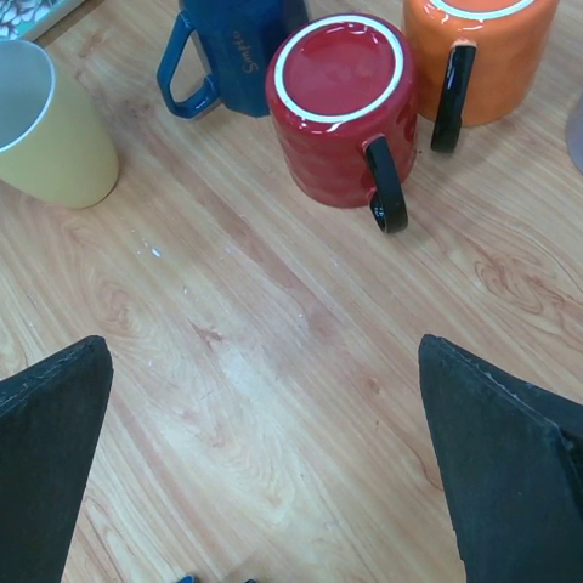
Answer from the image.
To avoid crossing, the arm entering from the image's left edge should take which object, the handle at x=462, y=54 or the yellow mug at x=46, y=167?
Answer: The yellow mug
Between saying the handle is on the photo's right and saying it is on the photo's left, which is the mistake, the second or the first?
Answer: The second
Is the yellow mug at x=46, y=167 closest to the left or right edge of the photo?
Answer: Left
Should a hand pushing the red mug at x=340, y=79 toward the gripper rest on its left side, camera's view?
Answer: No
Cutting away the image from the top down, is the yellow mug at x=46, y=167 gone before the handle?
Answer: No
